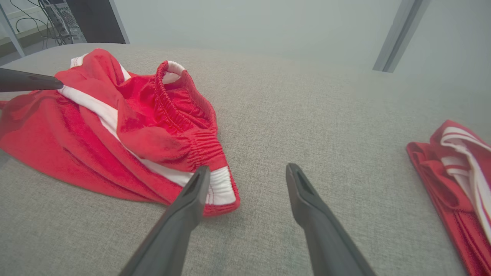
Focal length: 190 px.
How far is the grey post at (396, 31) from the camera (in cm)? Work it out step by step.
Physical span ≈ 6.6 cm
Opposite edges: (389, 28), (410, 39)
Span in pixels = sqrt((410 - 389)^2 + (39 - 28)^2) = 24 px
Distance from the camera = focal length * physical span / span in pixels = 190 * 6.6 / 24 = 52.2 cm
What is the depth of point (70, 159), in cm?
17.4
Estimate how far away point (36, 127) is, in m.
0.194
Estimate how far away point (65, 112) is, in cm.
19.8
